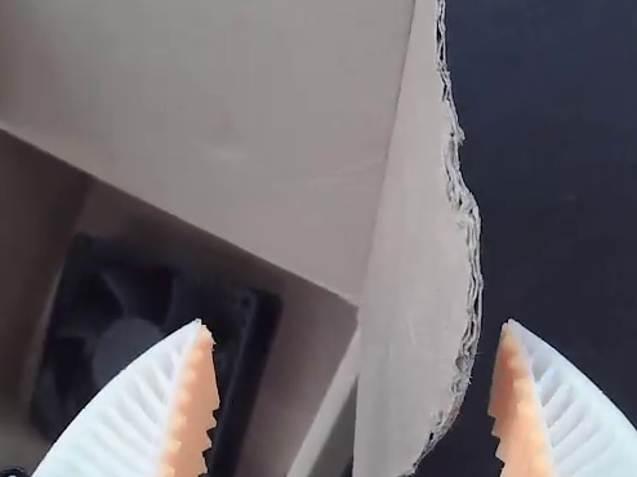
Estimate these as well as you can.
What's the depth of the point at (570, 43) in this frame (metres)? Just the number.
0.287
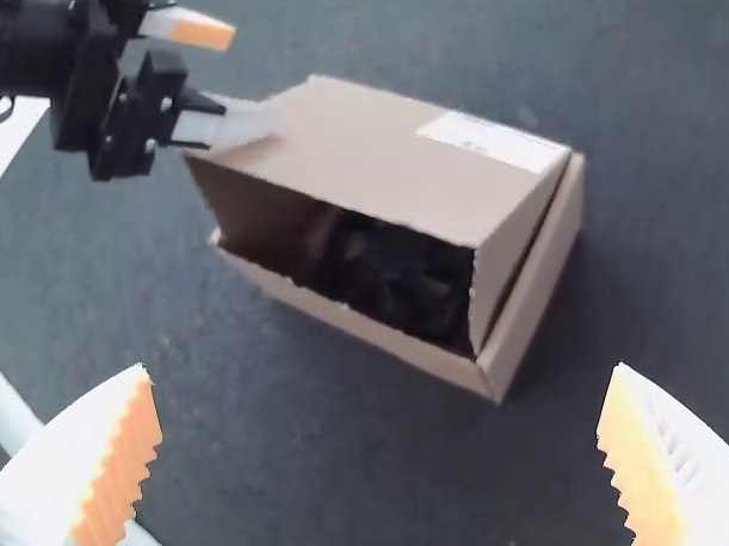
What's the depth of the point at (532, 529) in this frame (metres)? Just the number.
0.342
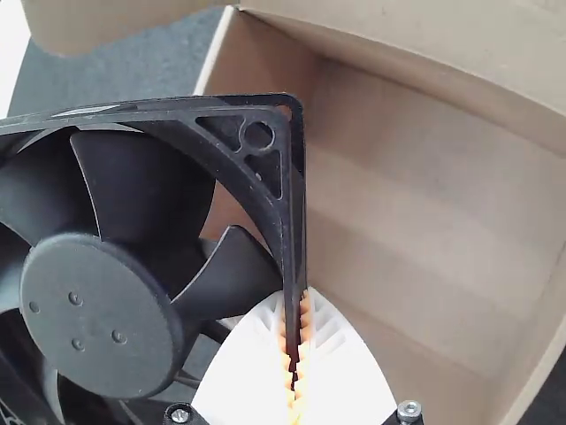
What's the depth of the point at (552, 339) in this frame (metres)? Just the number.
0.135
